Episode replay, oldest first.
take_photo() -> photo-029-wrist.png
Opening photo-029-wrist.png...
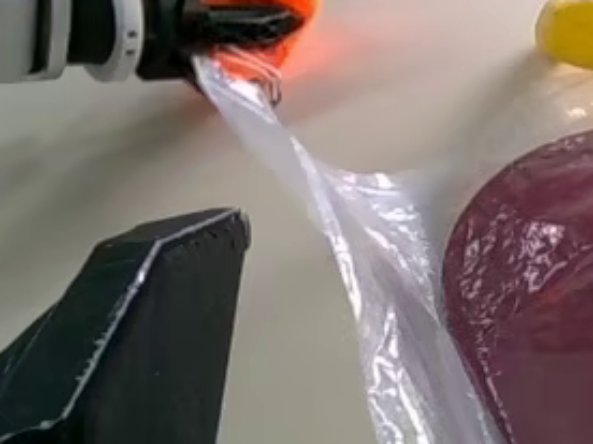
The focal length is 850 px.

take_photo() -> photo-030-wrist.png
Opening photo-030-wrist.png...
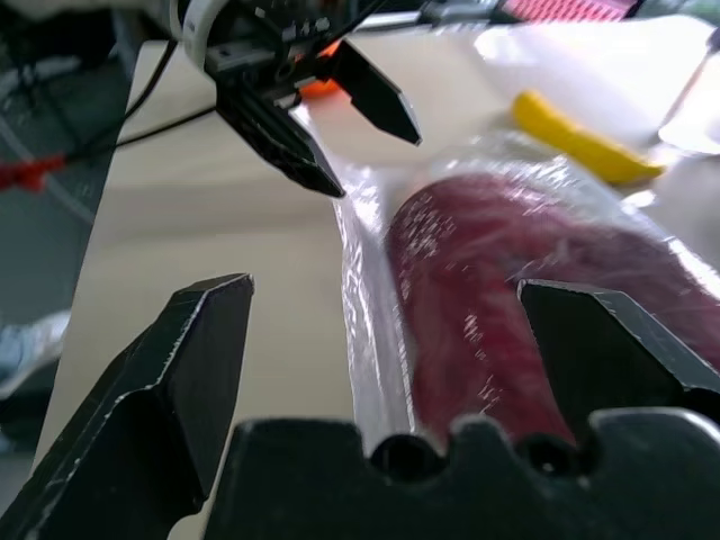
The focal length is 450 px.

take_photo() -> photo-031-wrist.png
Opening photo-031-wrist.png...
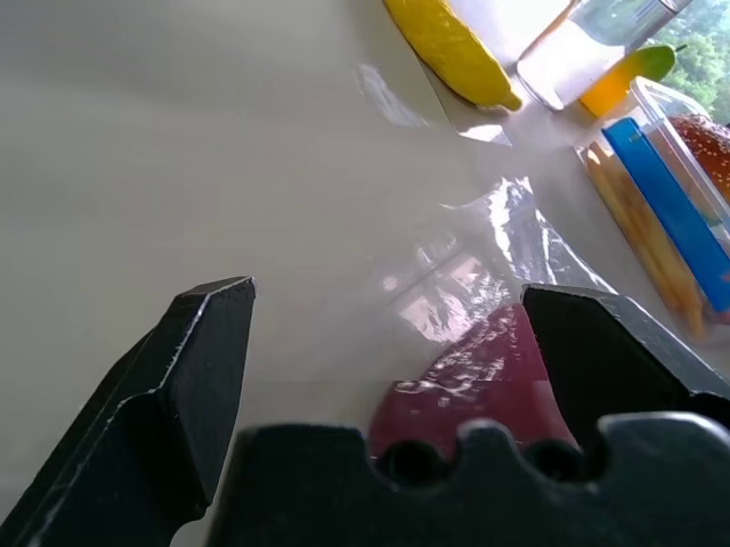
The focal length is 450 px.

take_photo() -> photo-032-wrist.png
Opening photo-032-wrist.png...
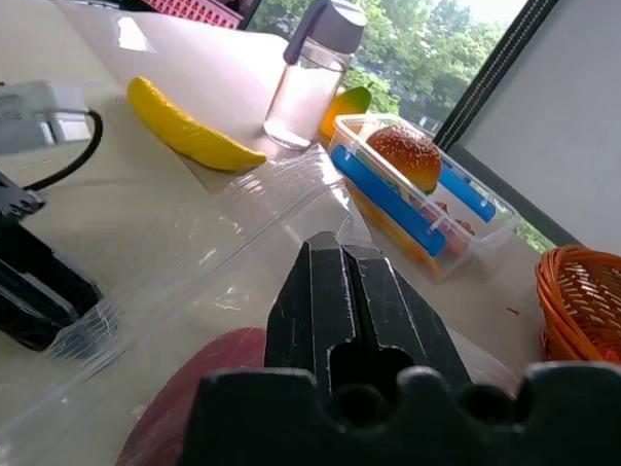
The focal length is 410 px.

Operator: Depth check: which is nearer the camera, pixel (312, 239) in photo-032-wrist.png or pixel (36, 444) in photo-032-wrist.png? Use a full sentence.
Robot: Pixel (312, 239) in photo-032-wrist.png and pixel (36, 444) in photo-032-wrist.png differ in depth, and the closer of them is pixel (312, 239) in photo-032-wrist.png.
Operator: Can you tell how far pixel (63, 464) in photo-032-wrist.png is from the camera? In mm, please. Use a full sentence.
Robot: Pixel (63, 464) in photo-032-wrist.png has a depth from the camera of 171 mm.
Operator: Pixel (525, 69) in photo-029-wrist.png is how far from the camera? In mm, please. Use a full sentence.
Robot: Pixel (525, 69) in photo-029-wrist.png is at a depth of 408 mm.
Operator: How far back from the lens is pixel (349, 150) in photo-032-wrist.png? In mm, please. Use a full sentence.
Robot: The camera's distance to pixel (349, 150) in photo-032-wrist.png comes out to 416 mm.
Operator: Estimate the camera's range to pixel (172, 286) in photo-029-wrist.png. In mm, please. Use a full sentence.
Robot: Along the camera's viewing axis, pixel (172, 286) in photo-029-wrist.png is 80 mm out.
